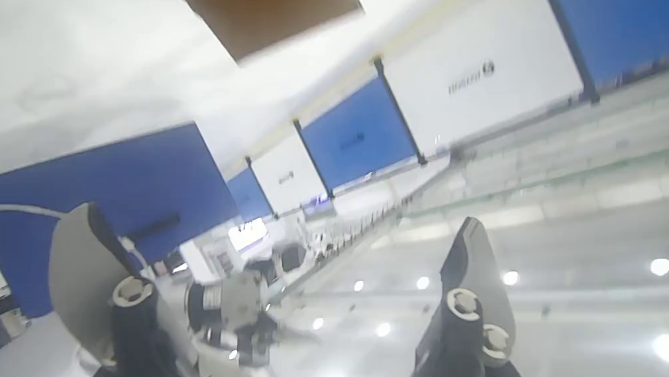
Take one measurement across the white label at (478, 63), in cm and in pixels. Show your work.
Real size ≈ 104.2 cm
Opposite edges: (455, 13), (505, 123)
Size in pixels = √((505 − 455)² + (123 − 13)²) = 121 px
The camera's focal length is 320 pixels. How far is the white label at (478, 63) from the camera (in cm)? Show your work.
Distance = focal length × real size ÷ size in pixels = 320 × 104.2 ÷ 121 = 275.6 cm
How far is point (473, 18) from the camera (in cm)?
257.6
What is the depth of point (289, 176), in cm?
486.0
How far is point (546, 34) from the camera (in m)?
2.275
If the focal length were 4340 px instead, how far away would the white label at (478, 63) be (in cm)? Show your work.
Distance = focal length × real size ÷ size in pixels = 4340 × 104.2 ÷ 121 = 3737.4 cm
